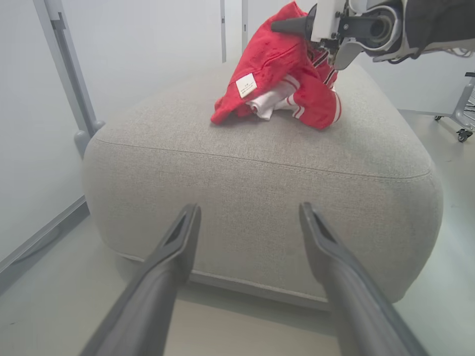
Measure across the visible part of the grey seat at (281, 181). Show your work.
Actual size ~ 51.9 cm
Opposite edges: (83, 168), (442, 192)
Size in the image = sqrt((442 - 83)**2 + (192 - 168)**2) = 360 px
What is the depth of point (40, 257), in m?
0.59
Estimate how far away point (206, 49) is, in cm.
122.0
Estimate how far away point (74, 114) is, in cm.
61.1
